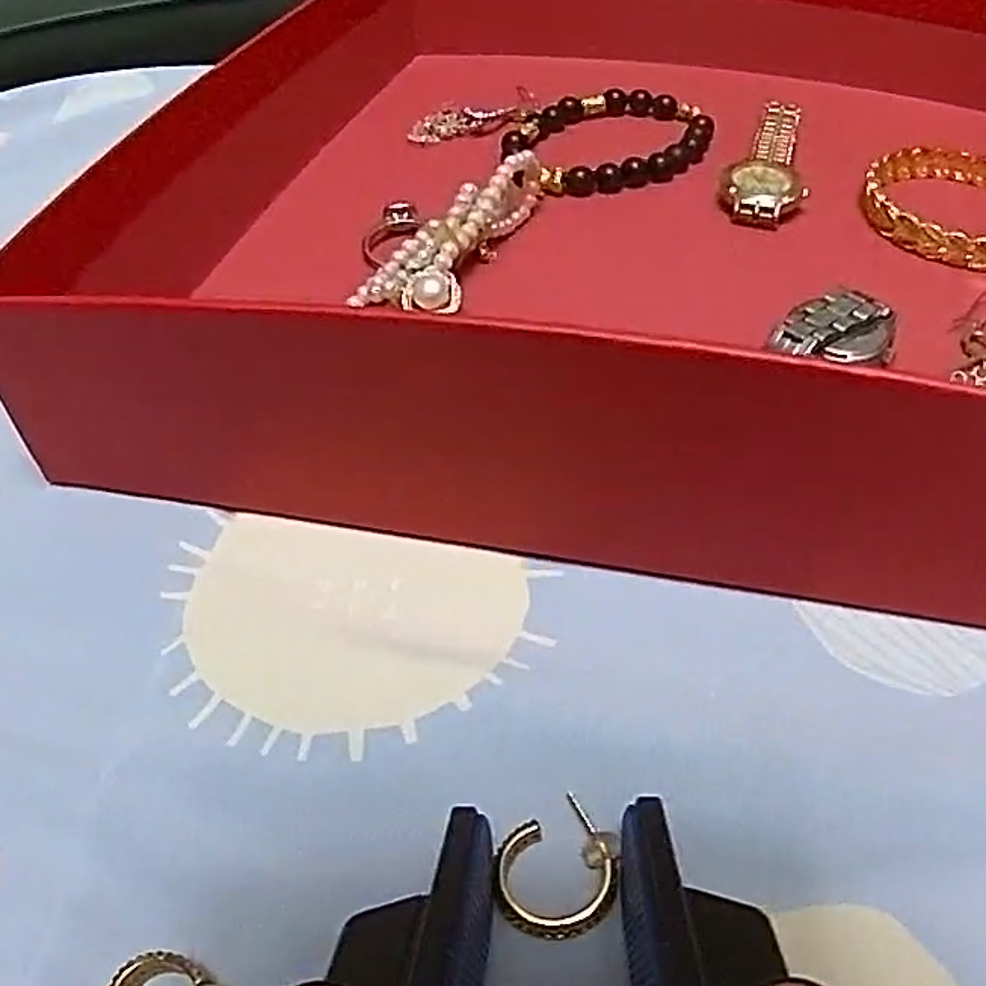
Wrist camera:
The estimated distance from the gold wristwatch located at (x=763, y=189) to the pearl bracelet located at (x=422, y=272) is 0.09 m.
